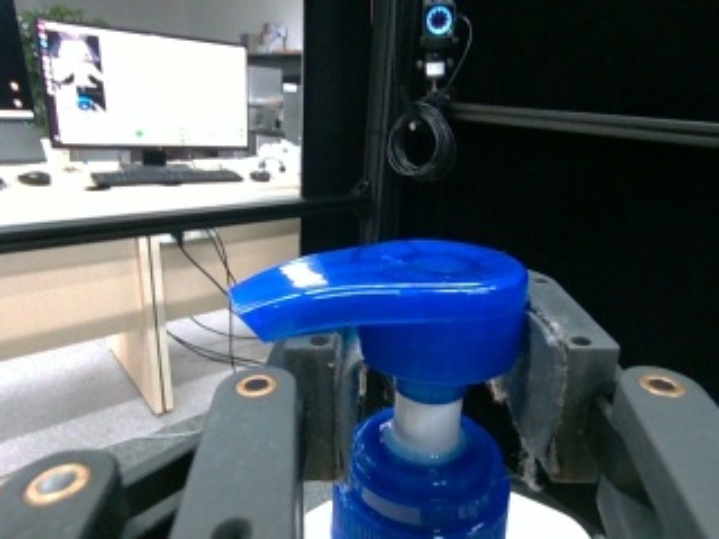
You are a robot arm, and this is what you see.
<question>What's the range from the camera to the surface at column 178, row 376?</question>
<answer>186 cm.</answer>
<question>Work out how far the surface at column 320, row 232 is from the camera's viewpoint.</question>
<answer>130 cm.</answer>
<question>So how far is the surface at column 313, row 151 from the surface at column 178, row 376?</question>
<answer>110 cm.</answer>
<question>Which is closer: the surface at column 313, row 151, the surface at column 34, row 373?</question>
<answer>The surface at column 313, row 151.</answer>
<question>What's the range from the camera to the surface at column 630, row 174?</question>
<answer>86 cm.</answer>
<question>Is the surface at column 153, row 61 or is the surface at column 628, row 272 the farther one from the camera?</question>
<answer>The surface at column 153, row 61.</answer>
